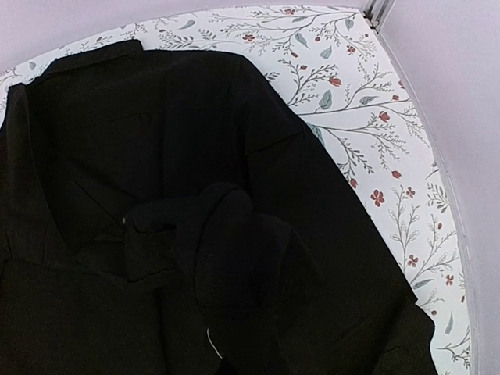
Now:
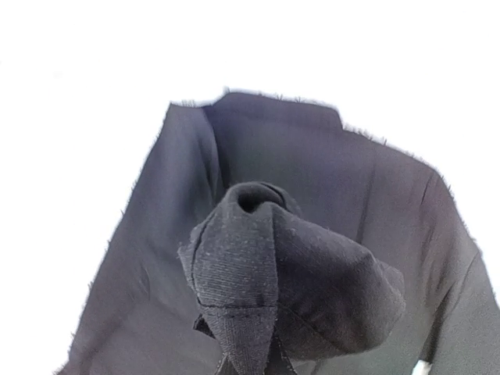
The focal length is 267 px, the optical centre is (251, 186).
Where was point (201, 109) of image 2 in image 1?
[16, 88]
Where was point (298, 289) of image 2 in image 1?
moved
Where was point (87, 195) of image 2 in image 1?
out of view
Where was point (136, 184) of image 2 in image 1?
out of view
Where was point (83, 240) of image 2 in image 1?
out of view
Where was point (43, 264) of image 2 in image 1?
out of view
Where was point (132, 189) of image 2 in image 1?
out of view
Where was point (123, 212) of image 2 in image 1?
out of view
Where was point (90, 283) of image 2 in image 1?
out of view
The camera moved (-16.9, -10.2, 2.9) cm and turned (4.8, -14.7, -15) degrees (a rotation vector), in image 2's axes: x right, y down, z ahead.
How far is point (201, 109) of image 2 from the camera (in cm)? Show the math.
Same point in image 1: (16, 88)
Lens distortion: too large to triangulate
Depth ≈ 35.3 cm
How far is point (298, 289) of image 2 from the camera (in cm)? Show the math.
Same point in image 1: it moved, so can't triangulate
Depth ≈ 10.2 cm
